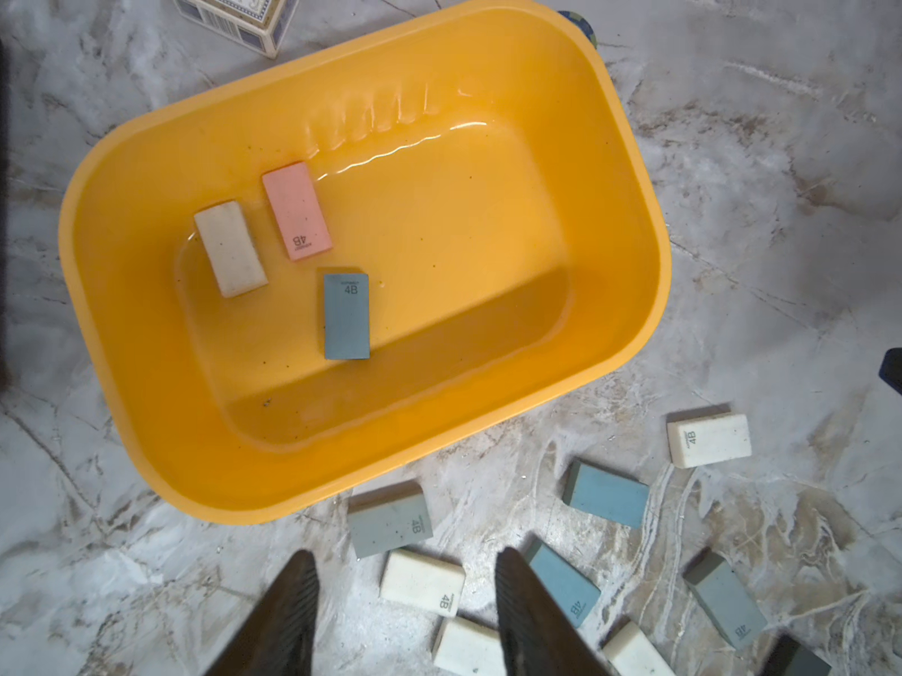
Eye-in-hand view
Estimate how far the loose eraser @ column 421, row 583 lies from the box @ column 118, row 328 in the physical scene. roughly 19cm
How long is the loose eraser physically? It's 4cm long.
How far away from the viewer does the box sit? It's 16cm away.
